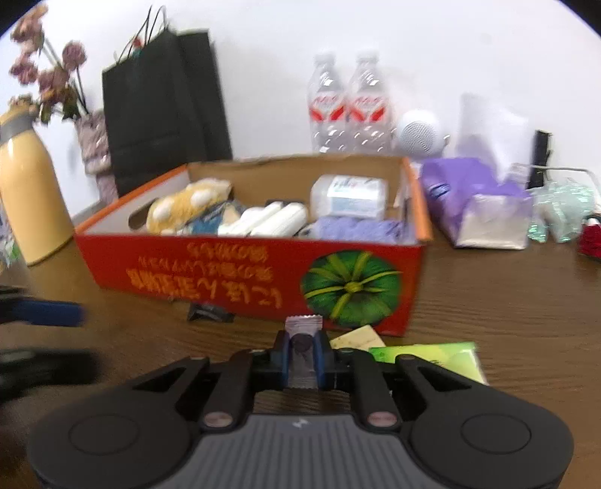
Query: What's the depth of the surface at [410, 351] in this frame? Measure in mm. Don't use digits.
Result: One hundred thirty-nine millimetres.
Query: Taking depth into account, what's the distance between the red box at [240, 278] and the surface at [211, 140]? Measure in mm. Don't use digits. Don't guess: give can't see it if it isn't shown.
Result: Three hundred seventy-nine millimetres.
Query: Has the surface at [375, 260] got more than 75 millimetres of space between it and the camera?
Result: Yes.
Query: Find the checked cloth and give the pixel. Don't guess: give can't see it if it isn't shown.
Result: can't see it
